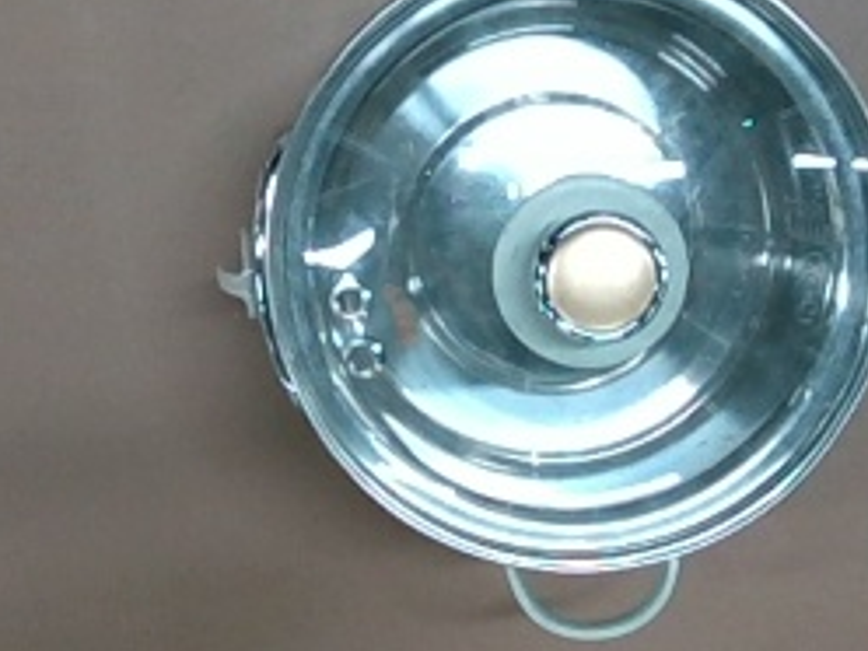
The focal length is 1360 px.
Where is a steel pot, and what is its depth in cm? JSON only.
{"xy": [575, 285], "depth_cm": 46.7}
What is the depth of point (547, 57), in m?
0.574
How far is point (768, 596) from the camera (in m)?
0.671
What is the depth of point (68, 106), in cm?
62.9
